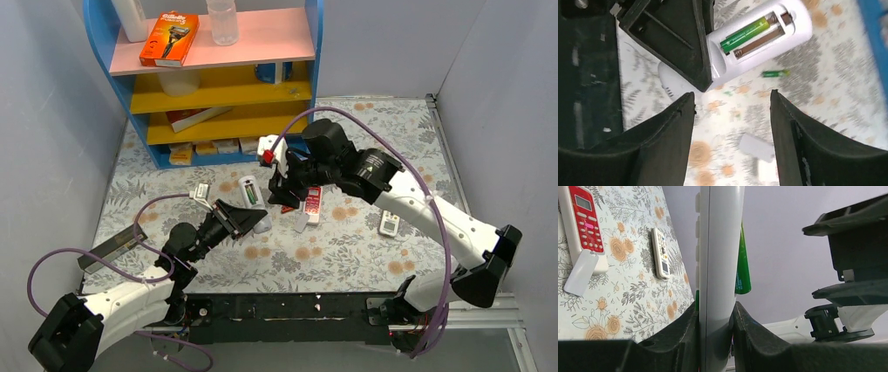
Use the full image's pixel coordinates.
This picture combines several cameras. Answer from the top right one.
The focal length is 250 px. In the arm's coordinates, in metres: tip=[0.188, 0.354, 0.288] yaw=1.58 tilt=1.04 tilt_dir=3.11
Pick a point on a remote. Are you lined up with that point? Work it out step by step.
Remote: at (786, 36)
Where the gripper would land if it went straight down: (721, 104)
Offset right in the image ≈ 0.046 m
Offset up in the image ≈ 0.051 m
Image right, in the arm's axes = (cos(yaw), sin(yaw)) = (cos(1.58), sin(1.58)) = (-0.009, 1.000)
Image up, in the arm's axes = (-sin(yaw), cos(yaw)) = (-1.000, -0.009)
Move = offset right × image right + offset up × image up = 0.046 × (-0.009, 1.000) + 0.051 × (-1.000, -0.009) = (-0.051, 0.046) m
Target = tip + move = (0.188, 0.354) + (-0.051, 0.046) = (0.137, 0.400) m
Length of the move = √((-0.051)² + 0.046²) = 0.069 m
Lined up (within 0.02 m)? 0.069 ≥ 0.02, so no
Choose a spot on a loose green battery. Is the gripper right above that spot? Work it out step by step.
Loose green battery: at (775, 74)
Where the gripper would land if it went straight down: (721, 104)
Offset right in the image ≈ 0.088 m
Offset up in the image ≈ 0.050 m
Image right, in the arm's axes = (cos(yaw), sin(yaw)) = (cos(1.58), sin(1.58)) = (-0.009, 1.000)
Image up, in the arm's axes = (-sin(yaw), cos(yaw)) = (-1.000, -0.009)
Move = offset right × image right + offset up × image up = 0.088 × (-0.009, 1.000) + 0.050 × (-1.000, -0.009) = (-0.051, 0.088) m
Target = tip + move = (0.188, 0.354) + (-0.051, 0.088) = (0.137, 0.442) m
Length of the move = √((-0.051)² + 0.088²) = 0.102 m
Lined up (within 0.02 m)? 0.102 ≥ 0.02, so no
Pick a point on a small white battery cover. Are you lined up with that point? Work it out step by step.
Small white battery cover: at (755, 146)
Where the gripper would land if it went straight down: (721, 104)
Offset right in the image ≈ 0.054 m
Offset up in the image ≈ -0.067 m
Image right, in the arm's axes = (cos(yaw), sin(yaw)) = (cos(1.58), sin(1.58)) = (-0.009, 1.000)
Image up, in the arm's axes = (-sin(yaw), cos(yaw)) = (-1.000, -0.009)
Move = offset right × image right + offset up × image up = 0.054 × (-0.009, 1.000) + (-0.067) × (-1.000, -0.009) = (0.067, 0.055) m
Target = tip + move = (0.188, 0.354) + (0.067, 0.055) = (0.255, 0.409) m
Length of the move = √(0.067² + 0.055²) = 0.087 m
Lined up (within 0.02 m)? 0.087 ≥ 0.02, so no
